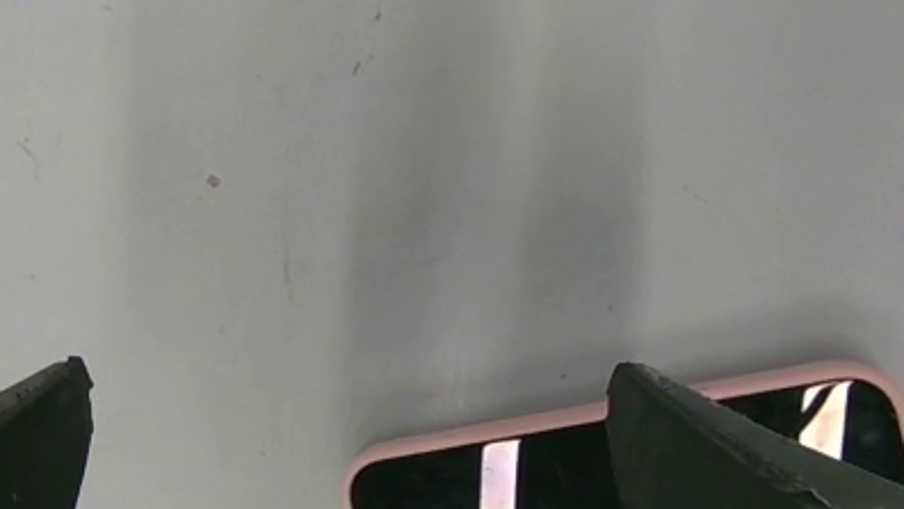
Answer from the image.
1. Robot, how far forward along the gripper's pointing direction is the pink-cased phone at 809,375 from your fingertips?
Still 0.046 meters.
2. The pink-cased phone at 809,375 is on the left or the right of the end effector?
Going by the photo, right.
